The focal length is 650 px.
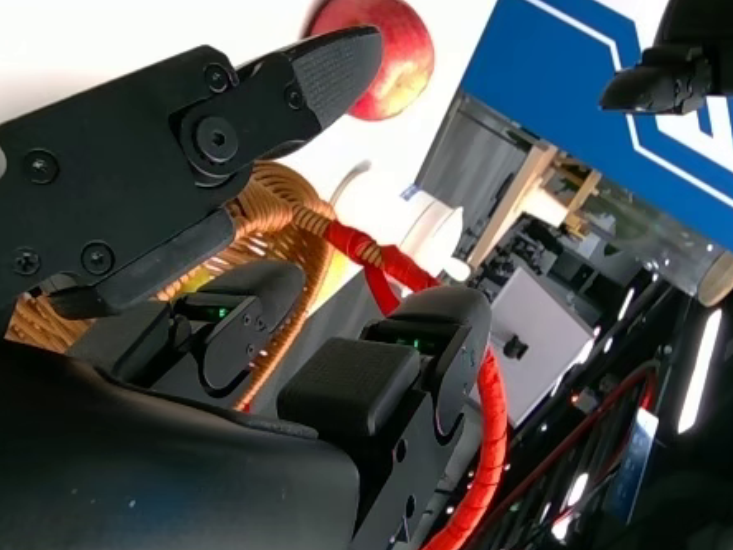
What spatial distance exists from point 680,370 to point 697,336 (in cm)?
34.0

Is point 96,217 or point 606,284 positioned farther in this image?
point 606,284

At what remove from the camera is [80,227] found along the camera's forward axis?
7.6 centimetres

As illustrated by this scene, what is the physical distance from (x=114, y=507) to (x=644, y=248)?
6.026 ft

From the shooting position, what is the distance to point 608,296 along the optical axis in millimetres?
5804

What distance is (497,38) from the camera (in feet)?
4.212

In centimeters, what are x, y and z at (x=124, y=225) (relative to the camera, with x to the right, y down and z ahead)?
(-3.0, -0.6, 8.0)

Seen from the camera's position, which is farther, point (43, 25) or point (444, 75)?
point (444, 75)

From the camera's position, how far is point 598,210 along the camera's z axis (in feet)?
5.668

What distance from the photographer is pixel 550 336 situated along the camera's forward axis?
1.770 m

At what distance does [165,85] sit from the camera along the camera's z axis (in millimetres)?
85

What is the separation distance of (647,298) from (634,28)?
5.070 meters

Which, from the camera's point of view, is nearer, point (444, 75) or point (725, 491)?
point (444, 75)

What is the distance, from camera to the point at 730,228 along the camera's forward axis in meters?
1.208

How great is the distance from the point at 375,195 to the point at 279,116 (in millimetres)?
465

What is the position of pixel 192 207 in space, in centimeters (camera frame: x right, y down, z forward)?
(-2.3, -0.9, 8.7)

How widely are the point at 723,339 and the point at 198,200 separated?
554.7 centimetres

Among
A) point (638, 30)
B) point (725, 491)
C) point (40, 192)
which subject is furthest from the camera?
point (725, 491)

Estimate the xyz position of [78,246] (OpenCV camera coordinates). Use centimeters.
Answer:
(-3.4, -0.3, 7.6)

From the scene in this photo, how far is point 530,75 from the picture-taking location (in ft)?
4.204

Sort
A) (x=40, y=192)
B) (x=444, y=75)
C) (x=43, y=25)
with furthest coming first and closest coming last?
(x=444, y=75) → (x=43, y=25) → (x=40, y=192)

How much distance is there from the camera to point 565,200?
165.0 cm

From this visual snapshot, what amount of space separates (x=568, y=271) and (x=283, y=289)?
19.614ft
